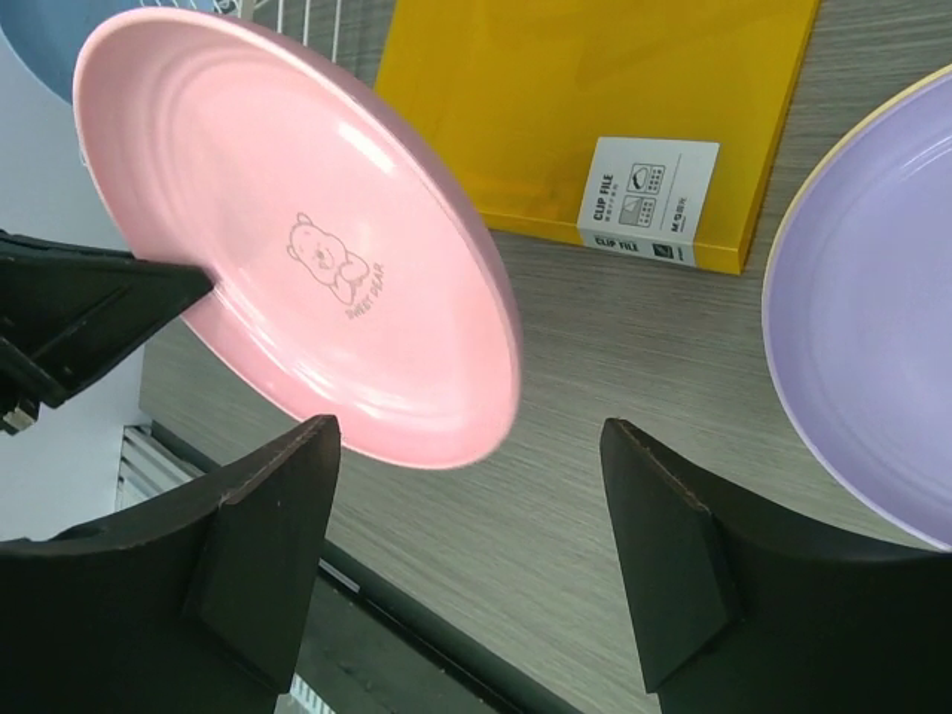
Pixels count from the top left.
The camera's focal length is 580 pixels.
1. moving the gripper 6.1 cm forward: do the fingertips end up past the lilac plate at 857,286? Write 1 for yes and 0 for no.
0
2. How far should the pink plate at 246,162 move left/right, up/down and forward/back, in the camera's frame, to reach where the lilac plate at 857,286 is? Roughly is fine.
26 cm right, 4 cm down and 4 cm forward
